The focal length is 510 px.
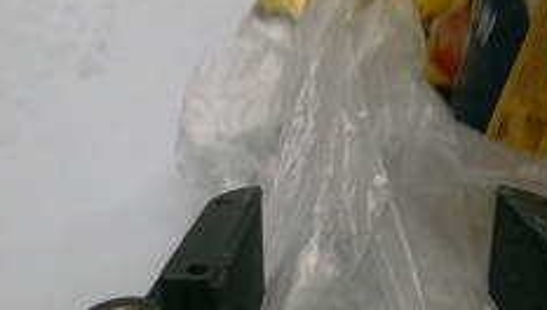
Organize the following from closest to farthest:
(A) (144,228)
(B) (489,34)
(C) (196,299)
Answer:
1. (C) (196,299)
2. (B) (489,34)
3. (A) (144,228)

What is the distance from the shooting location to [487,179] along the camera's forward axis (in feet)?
0.418

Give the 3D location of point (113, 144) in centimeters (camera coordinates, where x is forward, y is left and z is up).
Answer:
(23.1, 6.9, 0.4)

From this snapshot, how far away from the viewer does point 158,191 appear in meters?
0.210

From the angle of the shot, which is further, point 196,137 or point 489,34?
point 196,137

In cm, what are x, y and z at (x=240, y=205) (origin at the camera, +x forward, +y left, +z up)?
(9.6, 0.6, -1.0)

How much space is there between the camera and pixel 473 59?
0.144 metres

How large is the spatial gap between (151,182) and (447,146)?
12.6 cm

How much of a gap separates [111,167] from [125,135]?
0.067 feet

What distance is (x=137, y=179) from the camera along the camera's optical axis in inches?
8.46

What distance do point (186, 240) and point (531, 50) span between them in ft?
0.316

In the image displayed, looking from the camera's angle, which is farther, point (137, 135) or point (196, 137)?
point (137, 135)

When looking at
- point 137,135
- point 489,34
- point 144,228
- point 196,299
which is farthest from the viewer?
point 137,135

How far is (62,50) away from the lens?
288 mm

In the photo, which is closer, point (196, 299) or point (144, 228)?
point (196, 299)

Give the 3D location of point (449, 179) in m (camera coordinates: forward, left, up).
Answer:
(0.131, -0.047, -0.007)

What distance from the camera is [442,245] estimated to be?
132 millimetres

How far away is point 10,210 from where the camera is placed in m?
0.206

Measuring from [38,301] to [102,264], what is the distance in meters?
0.023

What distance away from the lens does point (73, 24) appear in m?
0.308

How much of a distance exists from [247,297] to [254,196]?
0.89 inches

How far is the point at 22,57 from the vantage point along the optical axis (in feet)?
0.934
